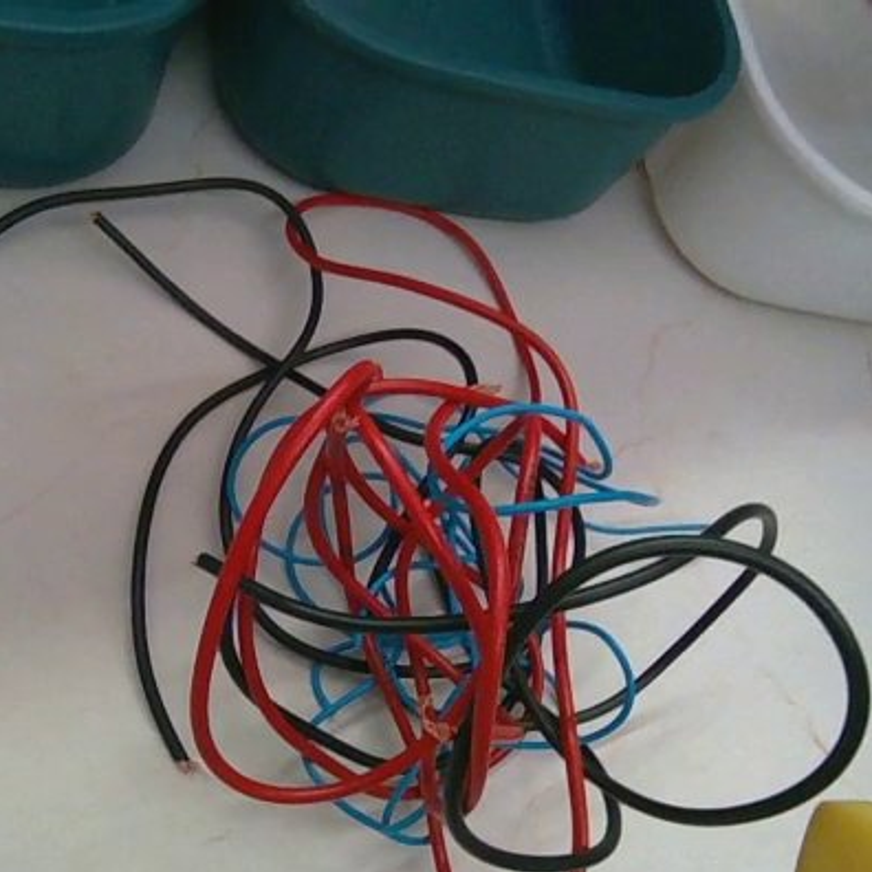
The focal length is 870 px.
Input: Will a move to the left bring the gripper farther from the white bin located at (789, 241)?
Output: yes
Input: To get the teal bins located at (481, 102) over to the white bin located at (789, 241), would it have to go right or left in the image?
Output: right
Input: Which way does the white bin located at (789, 241) have to go in the picture to reach the teal bins located at (481, 102)? Up or down?
Output: up
